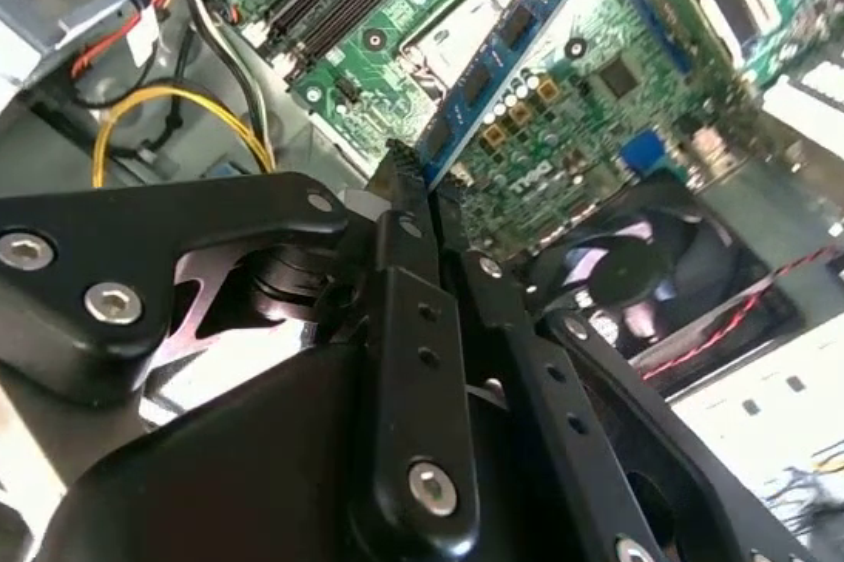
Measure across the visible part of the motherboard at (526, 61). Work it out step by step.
True size ≈ 28.1 cm
Endpoints: (267, 61), (795, 61)
Apparent size = 795 − 267 = 528 px
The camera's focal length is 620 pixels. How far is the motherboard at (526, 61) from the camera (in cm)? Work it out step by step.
Depth = focal length × true size / apparent size = 620 × 28.1 / 528 = 33.0 cm
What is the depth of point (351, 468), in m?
0.068
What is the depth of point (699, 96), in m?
0.335
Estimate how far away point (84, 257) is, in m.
0.076
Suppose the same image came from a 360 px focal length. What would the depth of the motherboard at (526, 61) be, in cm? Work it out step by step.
Depth = focal length × true size / apparent size = 360 × 28.1 / 528 = 19.2 cm
